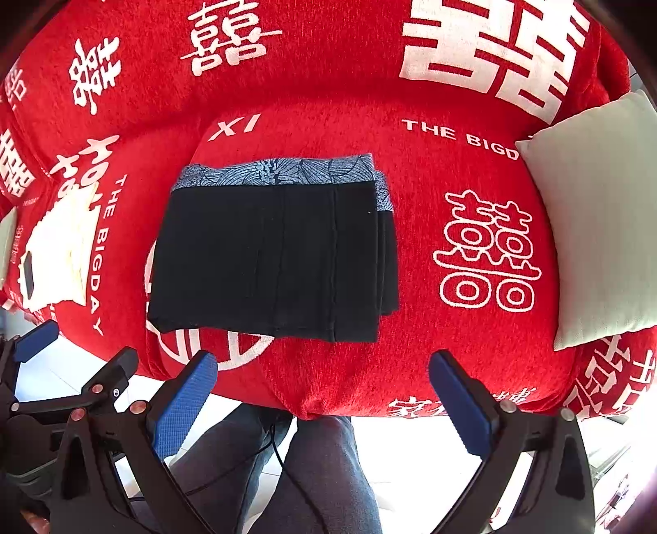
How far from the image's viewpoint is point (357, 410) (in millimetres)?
321

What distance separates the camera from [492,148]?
331 millimetres

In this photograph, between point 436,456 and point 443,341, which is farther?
point 436,456

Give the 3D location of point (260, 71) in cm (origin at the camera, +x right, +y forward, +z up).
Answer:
(-10.1, 30.2, 34.2)

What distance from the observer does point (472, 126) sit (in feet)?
1.112

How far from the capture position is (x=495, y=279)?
28.9 cm

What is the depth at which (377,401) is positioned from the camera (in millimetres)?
307

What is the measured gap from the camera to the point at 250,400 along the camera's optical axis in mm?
342

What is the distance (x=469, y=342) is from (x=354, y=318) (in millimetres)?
179

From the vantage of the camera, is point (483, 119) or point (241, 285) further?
point (483, 119)

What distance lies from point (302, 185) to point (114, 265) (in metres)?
0.390

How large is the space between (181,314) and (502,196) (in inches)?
18.91

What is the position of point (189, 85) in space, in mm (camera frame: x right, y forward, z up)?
(-241, 309, 353)

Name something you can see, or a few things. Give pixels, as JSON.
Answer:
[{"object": "pale cushion", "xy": [596, 222]}]

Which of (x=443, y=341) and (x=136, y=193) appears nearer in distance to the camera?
(x=443, y=341)

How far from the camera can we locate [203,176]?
0.262 m

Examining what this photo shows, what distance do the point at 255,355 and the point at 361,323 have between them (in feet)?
0.504

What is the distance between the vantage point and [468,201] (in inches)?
12.26
